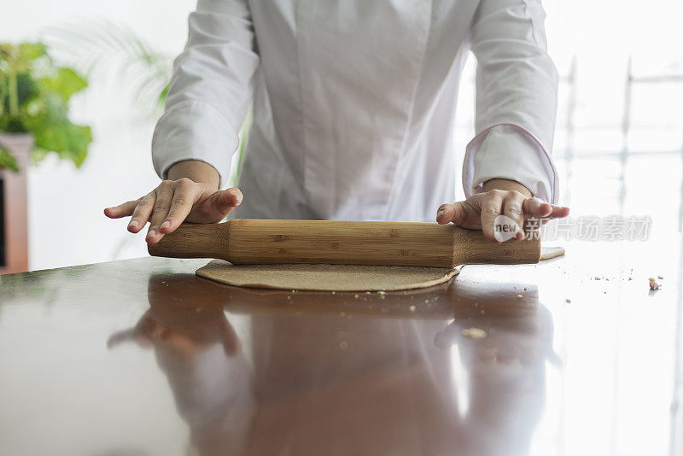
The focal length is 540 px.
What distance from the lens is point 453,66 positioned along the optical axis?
1132mm

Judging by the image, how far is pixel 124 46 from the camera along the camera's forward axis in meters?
2.30

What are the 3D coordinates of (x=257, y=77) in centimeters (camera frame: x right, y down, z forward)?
(-19, -34, 123)

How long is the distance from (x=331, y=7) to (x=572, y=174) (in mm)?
3864

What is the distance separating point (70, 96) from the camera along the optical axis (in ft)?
6.87

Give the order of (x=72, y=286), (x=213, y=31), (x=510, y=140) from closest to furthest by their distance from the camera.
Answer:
1. (x=72, y=286)
2. (x=510, y=140)
3. (x=213, y=31)

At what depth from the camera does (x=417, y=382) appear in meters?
0.29

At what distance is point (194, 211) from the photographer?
785 mm

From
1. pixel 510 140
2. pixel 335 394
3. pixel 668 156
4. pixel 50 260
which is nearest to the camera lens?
pixel 335 394

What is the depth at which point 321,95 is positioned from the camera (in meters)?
1.08

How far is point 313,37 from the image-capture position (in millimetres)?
1038

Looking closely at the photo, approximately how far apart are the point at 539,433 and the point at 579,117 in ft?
14.9

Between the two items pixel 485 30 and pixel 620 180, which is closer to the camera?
pixel 485 30

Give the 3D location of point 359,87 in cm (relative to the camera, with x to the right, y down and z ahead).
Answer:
(4, -28, 108)

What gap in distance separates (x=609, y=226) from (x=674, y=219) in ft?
12.6

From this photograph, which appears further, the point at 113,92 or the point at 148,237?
the point at 113,92

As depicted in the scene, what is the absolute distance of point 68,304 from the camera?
513 millimetres

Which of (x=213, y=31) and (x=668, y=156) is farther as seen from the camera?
(x=668, y=156)

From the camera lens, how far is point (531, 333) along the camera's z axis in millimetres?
407

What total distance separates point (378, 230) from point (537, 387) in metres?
0.44

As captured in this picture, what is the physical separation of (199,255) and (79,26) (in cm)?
214

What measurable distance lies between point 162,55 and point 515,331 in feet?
7.41

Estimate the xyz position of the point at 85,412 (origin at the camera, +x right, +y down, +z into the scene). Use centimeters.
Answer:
(-12, 9, 25)
